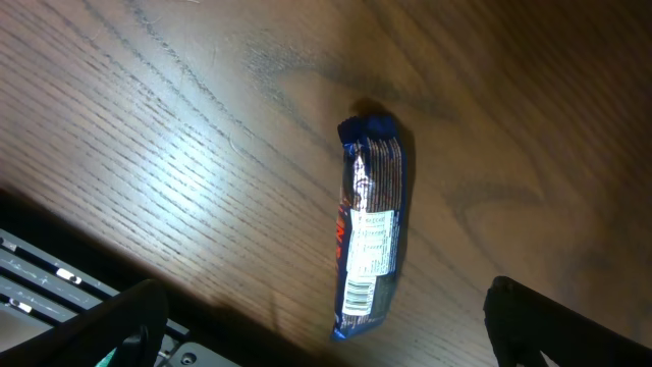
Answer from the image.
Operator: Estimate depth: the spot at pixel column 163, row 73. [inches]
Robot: Around 6.9 in.
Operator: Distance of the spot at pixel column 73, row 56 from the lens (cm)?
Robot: Around 17.0 cm.
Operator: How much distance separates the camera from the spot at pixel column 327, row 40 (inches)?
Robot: Around 6.7 in.
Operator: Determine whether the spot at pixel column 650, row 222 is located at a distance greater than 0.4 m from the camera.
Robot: No.
